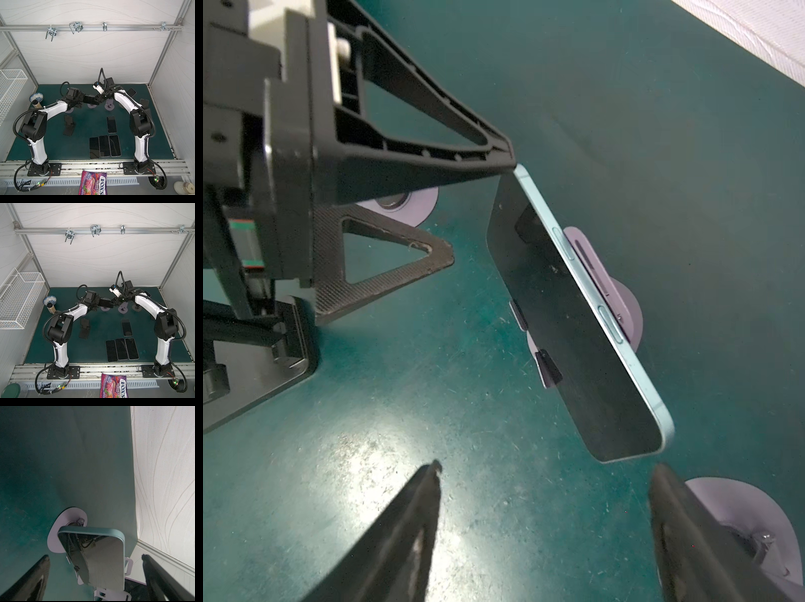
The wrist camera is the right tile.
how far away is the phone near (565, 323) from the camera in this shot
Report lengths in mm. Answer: 167
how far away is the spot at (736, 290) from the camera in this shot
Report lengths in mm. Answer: 230
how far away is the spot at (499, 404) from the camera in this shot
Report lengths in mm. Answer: 257
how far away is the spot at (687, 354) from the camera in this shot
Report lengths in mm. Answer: 229
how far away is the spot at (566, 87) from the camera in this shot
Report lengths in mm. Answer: 312
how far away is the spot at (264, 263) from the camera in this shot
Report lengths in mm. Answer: 119
